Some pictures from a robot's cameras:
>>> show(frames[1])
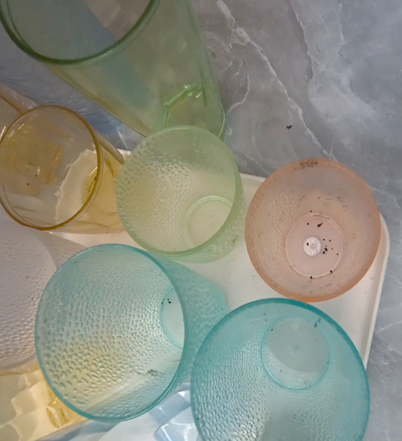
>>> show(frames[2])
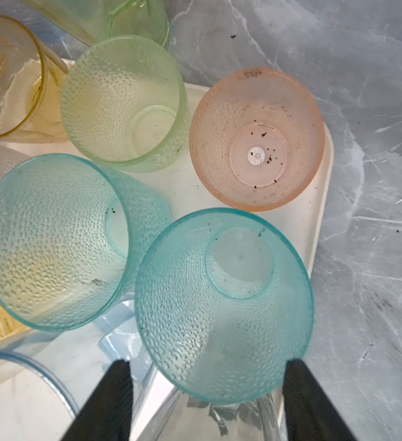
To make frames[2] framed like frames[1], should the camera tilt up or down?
Up
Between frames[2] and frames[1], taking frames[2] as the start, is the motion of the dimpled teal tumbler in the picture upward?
No
